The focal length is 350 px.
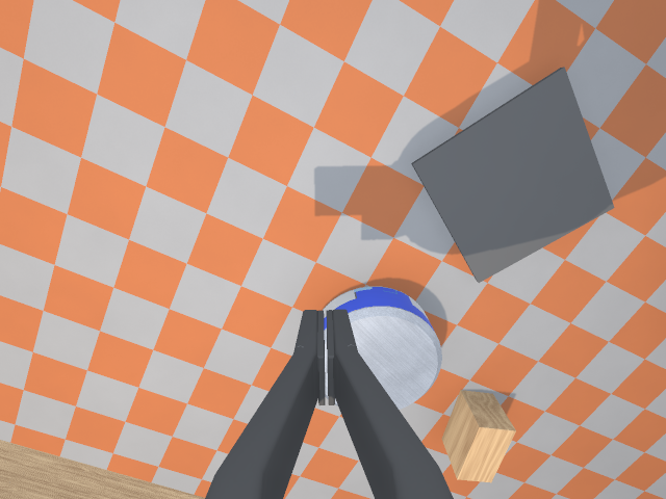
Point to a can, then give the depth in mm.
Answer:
[391,341], 213 mm

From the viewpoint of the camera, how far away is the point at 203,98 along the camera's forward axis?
0.631ft

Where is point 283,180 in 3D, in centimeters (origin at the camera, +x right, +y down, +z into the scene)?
(-3.0, -4.2, 21.0)

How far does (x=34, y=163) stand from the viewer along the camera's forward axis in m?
0.202

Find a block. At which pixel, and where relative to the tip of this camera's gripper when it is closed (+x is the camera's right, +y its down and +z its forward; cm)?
[477, 436], offset (10.4, 9.8, 10.4)

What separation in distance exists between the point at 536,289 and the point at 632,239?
0.068m

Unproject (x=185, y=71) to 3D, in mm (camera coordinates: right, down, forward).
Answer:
(-80, -96, 187)

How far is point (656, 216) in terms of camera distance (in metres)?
0.227

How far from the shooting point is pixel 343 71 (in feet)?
0.623

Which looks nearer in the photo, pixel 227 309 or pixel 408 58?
pixel 408 58

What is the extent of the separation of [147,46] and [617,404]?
0.419 metres

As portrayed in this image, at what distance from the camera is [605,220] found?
0.743 feet

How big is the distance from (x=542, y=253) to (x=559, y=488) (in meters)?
0.244

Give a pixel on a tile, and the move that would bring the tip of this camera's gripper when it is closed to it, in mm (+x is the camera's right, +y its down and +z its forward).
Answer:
(516, 178), offset (114, -76, 71)

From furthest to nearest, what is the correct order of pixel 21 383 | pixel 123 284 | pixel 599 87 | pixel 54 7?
pixel 21 383, pixel 123 284, pixel 599 87, pixel 54 7

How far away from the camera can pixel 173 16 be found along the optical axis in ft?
0.584

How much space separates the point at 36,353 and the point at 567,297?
38.1 centimetres

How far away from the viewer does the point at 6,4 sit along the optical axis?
174mm

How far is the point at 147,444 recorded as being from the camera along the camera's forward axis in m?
0.283

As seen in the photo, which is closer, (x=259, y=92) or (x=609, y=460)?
(x=259, y=92)
